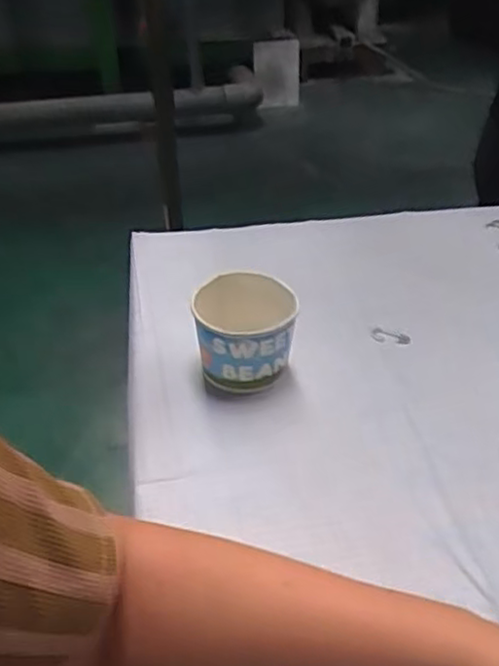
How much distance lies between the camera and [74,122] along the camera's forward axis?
2.722m

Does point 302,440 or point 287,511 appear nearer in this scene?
point 287,511

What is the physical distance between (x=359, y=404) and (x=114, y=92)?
241.3 cm

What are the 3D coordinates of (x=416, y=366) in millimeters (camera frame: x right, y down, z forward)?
(157, 31, 638)

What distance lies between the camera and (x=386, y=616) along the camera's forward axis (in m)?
0.334

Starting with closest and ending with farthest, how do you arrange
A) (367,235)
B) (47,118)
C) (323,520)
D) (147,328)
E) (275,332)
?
(323,520)
(275,332)
(147,328)
(367,235)
(47,118)

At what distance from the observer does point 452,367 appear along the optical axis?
63.1 centimetres

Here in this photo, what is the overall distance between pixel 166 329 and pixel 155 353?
4.0 cm

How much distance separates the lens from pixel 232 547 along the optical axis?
0.361 metres

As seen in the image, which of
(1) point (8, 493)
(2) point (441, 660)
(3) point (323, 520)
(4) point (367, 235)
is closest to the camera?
(1) point (8, 493)

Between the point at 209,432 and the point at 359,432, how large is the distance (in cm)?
12.8

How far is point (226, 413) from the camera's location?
0.600m

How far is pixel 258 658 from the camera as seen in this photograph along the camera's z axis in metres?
0.338

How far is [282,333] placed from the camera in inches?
23.04

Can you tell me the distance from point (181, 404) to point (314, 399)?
11.9cm

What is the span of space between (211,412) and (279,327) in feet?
0.327

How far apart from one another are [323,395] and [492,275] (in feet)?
0.873

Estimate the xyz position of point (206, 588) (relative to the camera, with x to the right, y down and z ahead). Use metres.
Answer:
(-0.021, 0.128, 0.341)

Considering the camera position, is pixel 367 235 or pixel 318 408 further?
pixel 367 235

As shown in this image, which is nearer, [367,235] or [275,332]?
[275,332]

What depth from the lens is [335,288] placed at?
2.359 ft

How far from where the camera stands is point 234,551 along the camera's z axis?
0.358m

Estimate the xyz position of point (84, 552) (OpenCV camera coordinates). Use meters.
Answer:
(-0.071, 0.094, 0.291)
